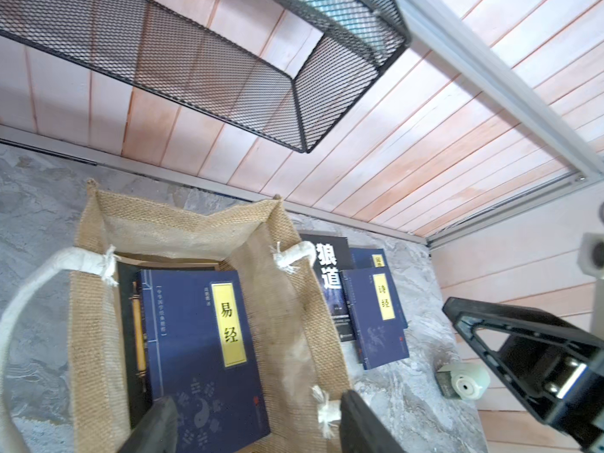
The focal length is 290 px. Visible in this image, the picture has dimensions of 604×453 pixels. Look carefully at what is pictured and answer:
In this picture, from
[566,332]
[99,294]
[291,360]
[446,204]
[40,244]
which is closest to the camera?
[99,294]

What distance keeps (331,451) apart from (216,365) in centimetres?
13.5

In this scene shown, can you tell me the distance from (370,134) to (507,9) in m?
0.212

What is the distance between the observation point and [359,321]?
23.28 inches

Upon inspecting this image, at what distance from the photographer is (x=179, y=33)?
316 millimetres

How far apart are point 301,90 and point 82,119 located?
317mm

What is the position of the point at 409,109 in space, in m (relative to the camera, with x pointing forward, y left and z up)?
(0.521, -0.172, 0.179)

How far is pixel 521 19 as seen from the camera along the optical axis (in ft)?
1.399

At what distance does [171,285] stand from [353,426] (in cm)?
26.4

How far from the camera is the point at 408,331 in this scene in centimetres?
70.9

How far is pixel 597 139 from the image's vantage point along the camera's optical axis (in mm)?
671

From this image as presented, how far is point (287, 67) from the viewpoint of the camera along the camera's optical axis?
1.313 feet

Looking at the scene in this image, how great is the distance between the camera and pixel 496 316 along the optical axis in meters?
0.247

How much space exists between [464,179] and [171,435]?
0.776 metres

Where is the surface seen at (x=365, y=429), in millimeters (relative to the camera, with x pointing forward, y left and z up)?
(76, -16, -49)

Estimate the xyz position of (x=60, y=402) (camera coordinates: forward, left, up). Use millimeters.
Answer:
(283, 275, -188)

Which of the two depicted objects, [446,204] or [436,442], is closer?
[436,442]

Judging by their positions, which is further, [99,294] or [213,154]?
[213,154]

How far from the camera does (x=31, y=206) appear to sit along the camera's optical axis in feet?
1.104

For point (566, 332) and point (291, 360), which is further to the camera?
point (291, 360)

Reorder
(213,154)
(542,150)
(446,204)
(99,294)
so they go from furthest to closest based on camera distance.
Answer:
(446,204) > (542,150) > (213,154) > (99,294)

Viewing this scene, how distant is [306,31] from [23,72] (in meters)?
0.350

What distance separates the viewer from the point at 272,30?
358 millimetres
